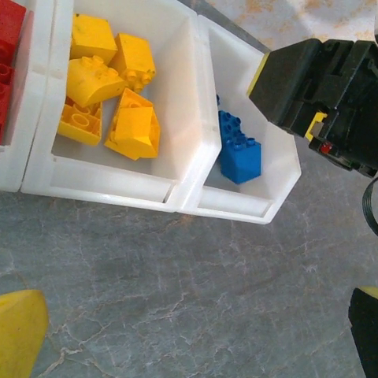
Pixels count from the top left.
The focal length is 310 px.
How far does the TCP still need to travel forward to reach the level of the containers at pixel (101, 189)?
5.1 in or so.
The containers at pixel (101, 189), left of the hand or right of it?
Left!
